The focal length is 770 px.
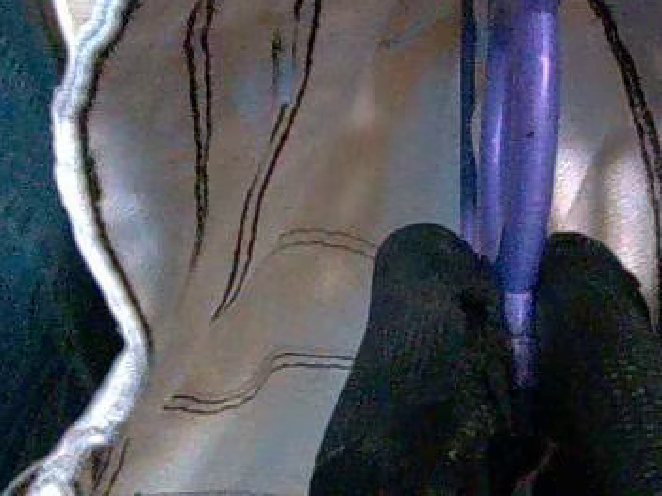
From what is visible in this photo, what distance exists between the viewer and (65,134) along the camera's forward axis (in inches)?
4.01

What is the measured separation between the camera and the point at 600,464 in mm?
60

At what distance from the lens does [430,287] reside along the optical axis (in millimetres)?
75

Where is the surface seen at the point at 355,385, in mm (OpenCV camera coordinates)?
(2, 12, 69)

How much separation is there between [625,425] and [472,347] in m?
0.014

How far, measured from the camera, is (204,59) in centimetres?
10.9

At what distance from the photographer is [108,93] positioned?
101 millimetres

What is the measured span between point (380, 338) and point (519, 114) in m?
0.028

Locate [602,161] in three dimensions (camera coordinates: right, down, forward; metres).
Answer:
(0.041, -0.013, 0.109)

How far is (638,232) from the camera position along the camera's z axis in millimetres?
104

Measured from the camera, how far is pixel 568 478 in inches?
2.49

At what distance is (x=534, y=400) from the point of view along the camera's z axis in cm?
7.1

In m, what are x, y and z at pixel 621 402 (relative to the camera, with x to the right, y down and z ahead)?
(0.024, 0.013, 0.062)

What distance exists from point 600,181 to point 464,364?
5.7 cm

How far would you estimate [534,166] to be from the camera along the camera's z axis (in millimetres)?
80
